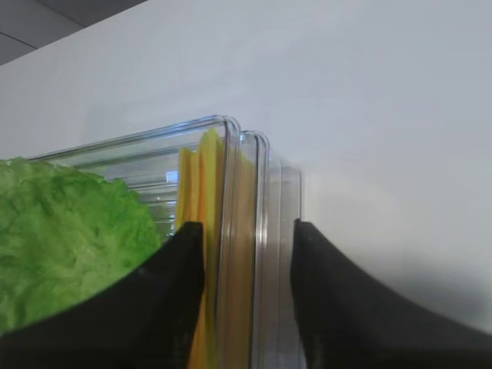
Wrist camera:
hand lateral shift for the lettuce = Left 0.11 m.
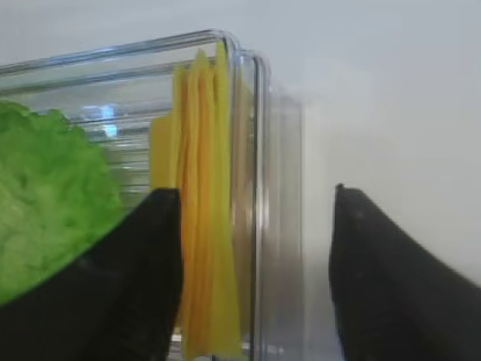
hand lateral shift for the lettuce = Left 0.13 m.
